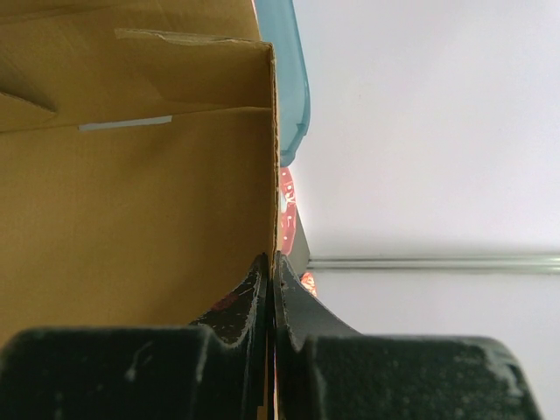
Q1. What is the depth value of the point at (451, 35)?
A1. 52.6 centimetres.

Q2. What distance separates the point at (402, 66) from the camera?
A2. 57.0 centimetres.

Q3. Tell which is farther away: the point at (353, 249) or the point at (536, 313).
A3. The point at (353, 249).

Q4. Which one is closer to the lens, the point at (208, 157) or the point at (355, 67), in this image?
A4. The point at (208, 157).

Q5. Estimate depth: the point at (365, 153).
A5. 68.4 centimetres.

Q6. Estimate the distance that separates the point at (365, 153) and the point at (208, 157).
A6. 54.8 centimetres.

